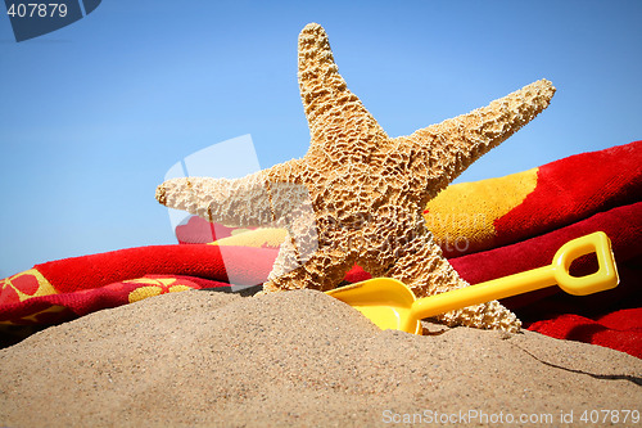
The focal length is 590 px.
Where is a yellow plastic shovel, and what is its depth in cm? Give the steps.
Position in the image: (411, 309)
Endpoints: (329, 293), (614, 262)
Size in the image = √((614 - 329)² + (293 - 262)²) = 287 px
True size ≈ 12.3 cm
Distance from the camera = focal length × true size / size in the image = 590 × 12.3 / 287 = 25.3 cm
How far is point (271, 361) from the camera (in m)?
0.225
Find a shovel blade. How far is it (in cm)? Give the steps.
Position in the image: (381, 302)
Endpoints: (329, 291), (420, 323)
Size in the image = √((420 - 329)² + (323 - 291)²) = 96 px
True size ≈ 4.6 cm
Distance from the camera = focal length × true size / size in the image = 590 × 4.6 / 96 = 28.3 cm
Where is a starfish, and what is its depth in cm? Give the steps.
Position in the image: (361, 189)
Endpoints: (161, 201), (546, 104)
Size in the image = √((546 - 161)² + (201 - 104)²) = 397 px
True size ≈ 19.9 cm
Distance from the camera = focal length × true size / size in the image = 590 × 19.9 / 397 = 29.6 cm
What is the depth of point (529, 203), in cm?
34.9
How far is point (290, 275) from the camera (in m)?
0.300
